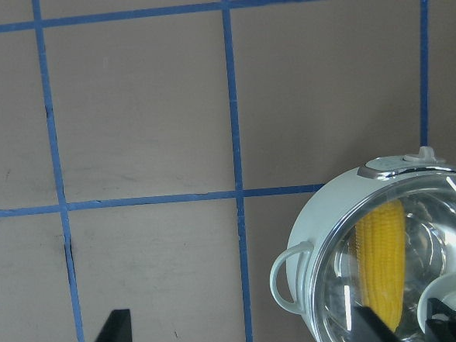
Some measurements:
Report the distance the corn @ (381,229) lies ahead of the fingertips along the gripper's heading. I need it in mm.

The axial distance from the jaws to the corn @ (381,229) is 221 millimetres.

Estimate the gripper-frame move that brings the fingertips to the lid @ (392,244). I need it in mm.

Using the gripper's own axes, the move from the fingertips to the lid @ (392,244) is 183 millimetres right, 27 millimetres down and 220 millimetres forward.

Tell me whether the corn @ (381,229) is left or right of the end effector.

To bring the tool in line with the corn @ (381,229), nudge it right.

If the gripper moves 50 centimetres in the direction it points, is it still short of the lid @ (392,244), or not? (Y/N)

N

